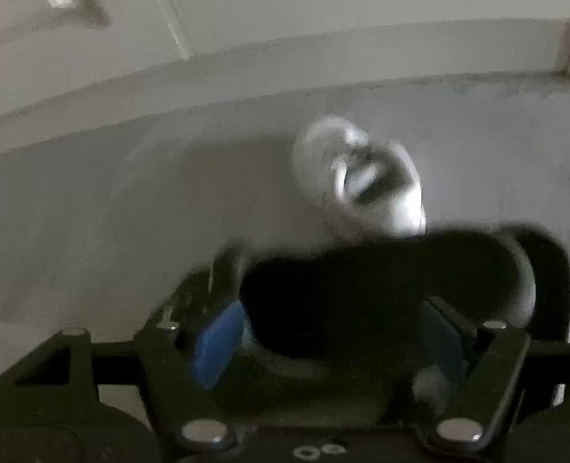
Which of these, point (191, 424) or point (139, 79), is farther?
point (139, 79)

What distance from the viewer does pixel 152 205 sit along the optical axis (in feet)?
1.329

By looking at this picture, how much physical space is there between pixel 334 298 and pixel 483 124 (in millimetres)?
223

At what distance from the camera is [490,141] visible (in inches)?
13.56

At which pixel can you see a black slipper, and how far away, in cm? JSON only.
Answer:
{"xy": [377, 290], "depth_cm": 25.9}

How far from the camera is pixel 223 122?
43.5 centimetres

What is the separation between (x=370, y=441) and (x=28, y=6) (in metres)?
0.423

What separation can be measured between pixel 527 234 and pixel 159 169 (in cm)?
34.5

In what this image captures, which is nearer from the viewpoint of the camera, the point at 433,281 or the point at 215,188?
the point at 433,281

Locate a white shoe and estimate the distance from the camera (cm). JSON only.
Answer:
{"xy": [359, 180], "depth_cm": 29.6}

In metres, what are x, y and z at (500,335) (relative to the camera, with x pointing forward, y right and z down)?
(0.091, 0.050, 0.025)

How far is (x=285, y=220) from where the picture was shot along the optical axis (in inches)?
14.15

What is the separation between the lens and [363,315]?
0.834 ft

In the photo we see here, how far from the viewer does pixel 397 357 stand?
22.6 centimetres

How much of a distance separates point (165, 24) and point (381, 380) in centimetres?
32.2

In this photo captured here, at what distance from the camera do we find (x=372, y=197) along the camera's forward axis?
0.940ft

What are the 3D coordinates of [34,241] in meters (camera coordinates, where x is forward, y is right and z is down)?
(0.427, -0.283, 0.015)

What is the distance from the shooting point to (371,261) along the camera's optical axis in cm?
26.8
